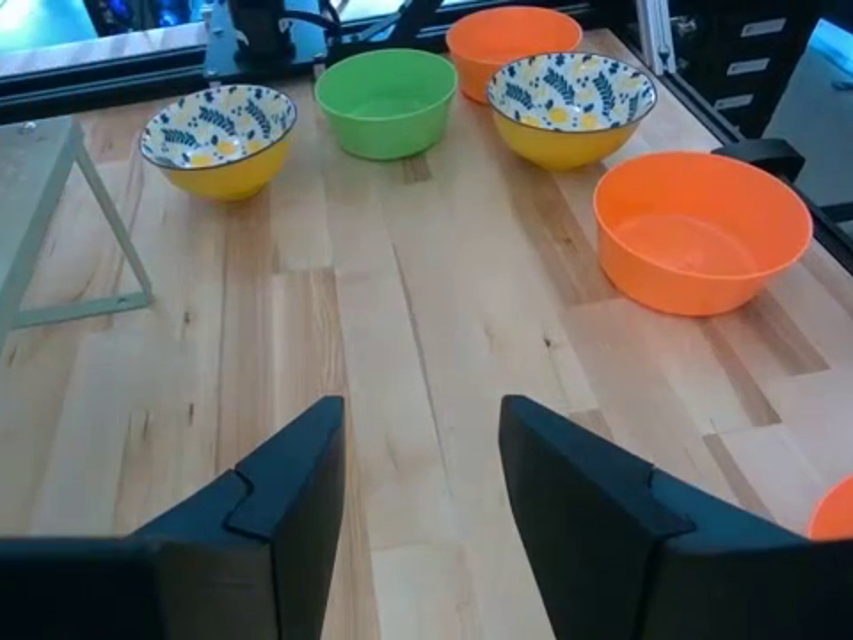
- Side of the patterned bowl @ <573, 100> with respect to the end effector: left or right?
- right
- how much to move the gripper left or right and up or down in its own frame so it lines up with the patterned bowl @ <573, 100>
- right 5.9 inches, up 2.7 inches
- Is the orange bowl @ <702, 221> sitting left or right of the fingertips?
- right
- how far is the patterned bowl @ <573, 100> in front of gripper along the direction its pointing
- 15.9 inches
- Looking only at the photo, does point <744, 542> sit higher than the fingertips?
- no
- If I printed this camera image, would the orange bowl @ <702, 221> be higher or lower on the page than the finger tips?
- higher
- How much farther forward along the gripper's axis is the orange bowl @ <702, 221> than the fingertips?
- 11.6 inches
